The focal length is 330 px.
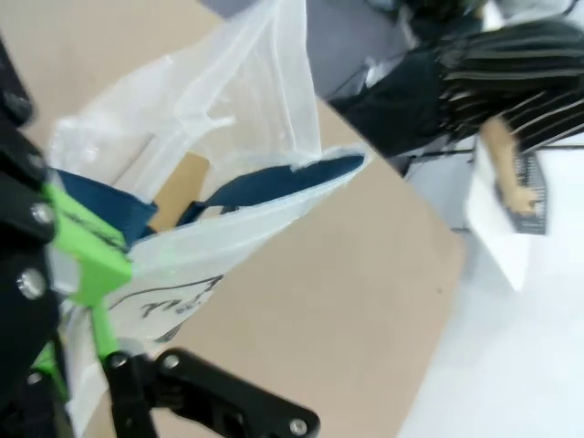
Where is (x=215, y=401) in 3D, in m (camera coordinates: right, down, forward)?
(-0.023, 0.053, 0.088)

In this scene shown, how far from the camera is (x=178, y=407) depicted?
0.10 meters

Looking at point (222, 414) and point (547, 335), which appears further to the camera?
point (547, 335)

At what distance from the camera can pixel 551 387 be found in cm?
43.0

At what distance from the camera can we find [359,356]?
1.364 feet

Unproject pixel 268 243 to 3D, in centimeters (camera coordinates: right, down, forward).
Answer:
(-2.9, 2.2, 40.6)

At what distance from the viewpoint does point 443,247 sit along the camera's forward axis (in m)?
0.41

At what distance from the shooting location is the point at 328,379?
41.7 centimetres

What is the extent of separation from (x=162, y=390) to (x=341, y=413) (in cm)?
40.7

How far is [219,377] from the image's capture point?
0.304ft

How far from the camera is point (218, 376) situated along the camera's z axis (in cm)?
9.3

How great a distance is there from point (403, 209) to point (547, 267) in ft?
0.93

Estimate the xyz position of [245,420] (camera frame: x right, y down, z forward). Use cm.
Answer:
(-1.3, 5.4, 8.1)

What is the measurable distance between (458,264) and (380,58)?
1.13m

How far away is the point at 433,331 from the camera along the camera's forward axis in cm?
41.8

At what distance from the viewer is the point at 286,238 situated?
0.41m

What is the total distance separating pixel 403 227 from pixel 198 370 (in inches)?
14.20

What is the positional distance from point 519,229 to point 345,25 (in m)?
1.20

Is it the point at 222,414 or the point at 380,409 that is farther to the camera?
the point at 380,409

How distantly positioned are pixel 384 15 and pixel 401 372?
57.27 inches
